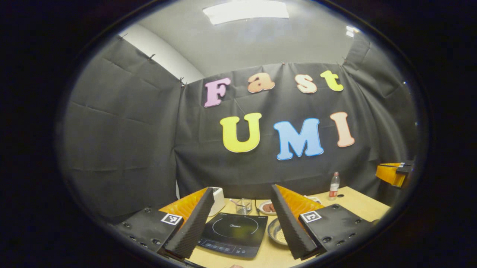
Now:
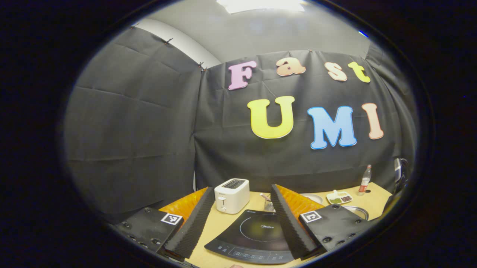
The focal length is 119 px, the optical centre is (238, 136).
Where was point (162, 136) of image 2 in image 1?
[147, 151]
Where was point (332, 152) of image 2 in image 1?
[299, 161]
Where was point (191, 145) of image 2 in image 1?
[172, 158]
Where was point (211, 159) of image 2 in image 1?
[190, 170]
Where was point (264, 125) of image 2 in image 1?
[234, 141]
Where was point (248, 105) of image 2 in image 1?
[220, 122]
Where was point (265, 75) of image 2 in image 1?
[237, 92]
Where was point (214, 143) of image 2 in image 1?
[191, 156]
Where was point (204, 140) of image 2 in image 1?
[183, 153]
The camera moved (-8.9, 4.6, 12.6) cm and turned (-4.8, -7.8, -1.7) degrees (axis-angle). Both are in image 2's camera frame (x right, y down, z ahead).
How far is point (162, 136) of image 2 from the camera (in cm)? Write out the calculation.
In image 1: (147, 151)
Lens distortion: too large to triangulate
Depth by eye ≈ 76.1 cm
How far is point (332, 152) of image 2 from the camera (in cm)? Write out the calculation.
In image 1: (299, 161)
Lens distortion: too large to triangulate
Depth by eye ≈ 63.4 cm
